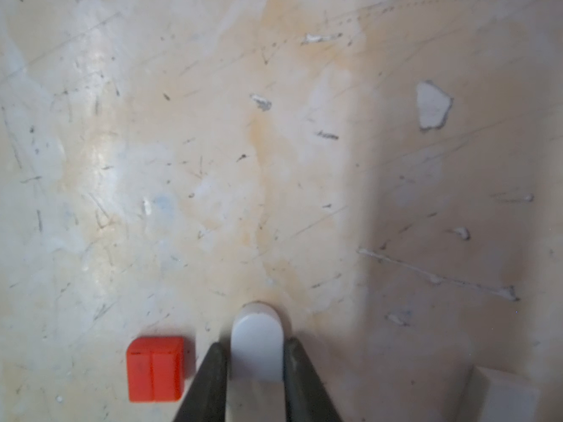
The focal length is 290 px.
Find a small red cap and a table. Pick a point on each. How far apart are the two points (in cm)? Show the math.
Small red cap: pixel (156, 369), depth ≈ 9.1 cm
Table: pixel (121, 124), depth ≈ 8.6 cm
Offset in the image plane ≈ 7.2 cm
Depth offset = 9.1 − 8.6 = 0.5 cm
Total distance = √(offset in the image plane² + depth offset²) = √(7.2² + 0.5²) = 7.2 cm
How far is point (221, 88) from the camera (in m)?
0.09
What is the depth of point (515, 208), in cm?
9.3
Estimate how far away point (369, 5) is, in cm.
8.3
